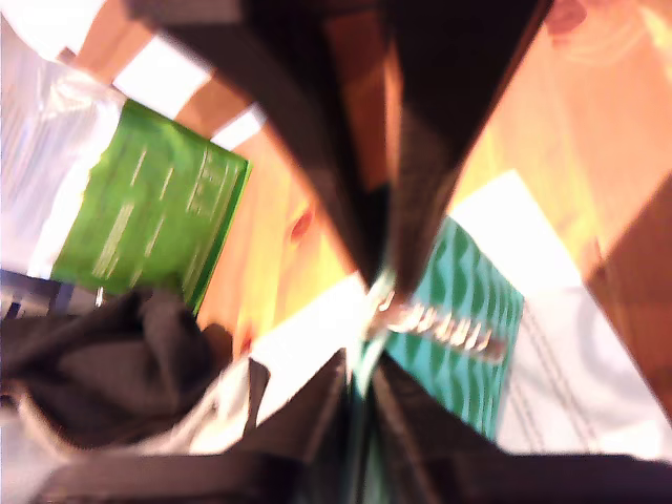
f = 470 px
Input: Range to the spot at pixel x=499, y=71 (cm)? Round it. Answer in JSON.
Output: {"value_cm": 8}
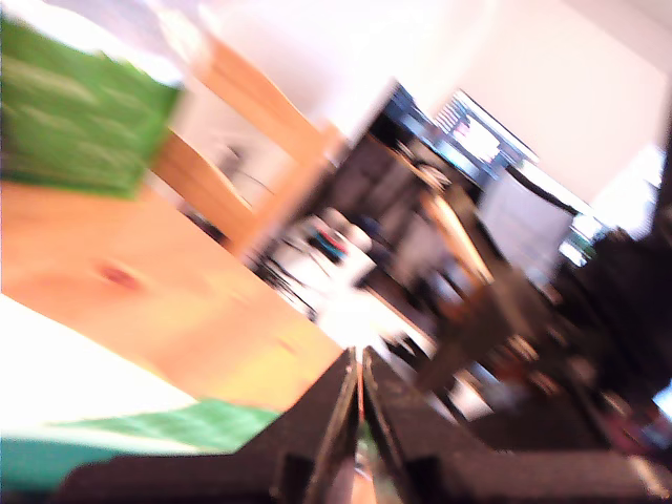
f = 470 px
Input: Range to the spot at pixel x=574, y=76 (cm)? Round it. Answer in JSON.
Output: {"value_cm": 290}
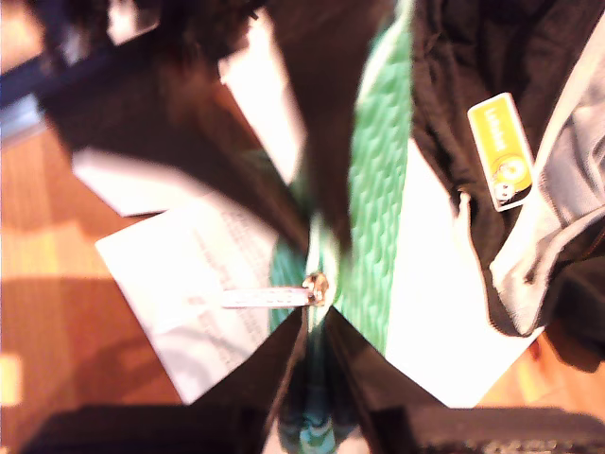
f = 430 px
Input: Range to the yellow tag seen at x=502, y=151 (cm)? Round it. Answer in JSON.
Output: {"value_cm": 37}
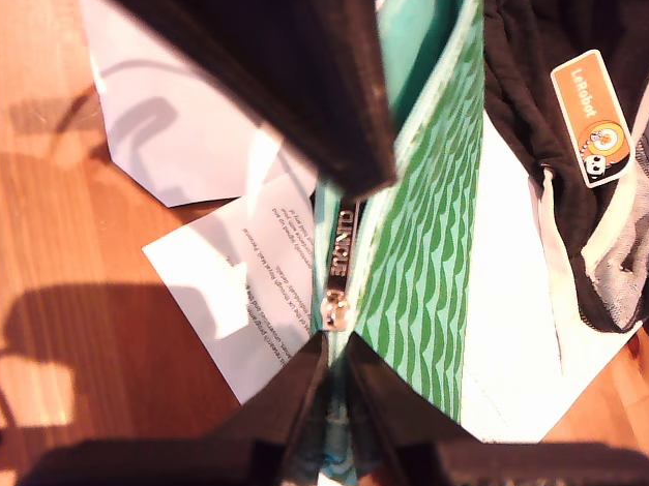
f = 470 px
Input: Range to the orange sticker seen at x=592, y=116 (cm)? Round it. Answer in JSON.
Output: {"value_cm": 34}
